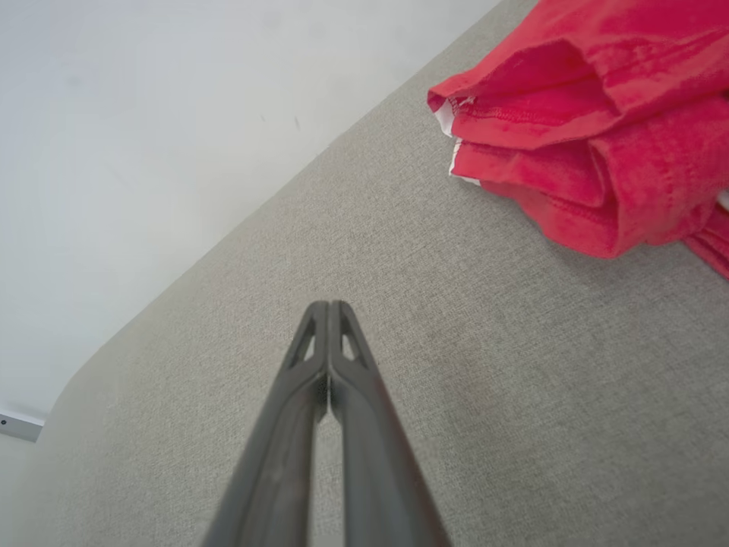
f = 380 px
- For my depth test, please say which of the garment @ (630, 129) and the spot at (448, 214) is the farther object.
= spot at (448, 214)
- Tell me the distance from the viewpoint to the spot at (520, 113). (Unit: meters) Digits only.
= 0.156
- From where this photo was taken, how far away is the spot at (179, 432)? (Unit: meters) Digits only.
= 0.264
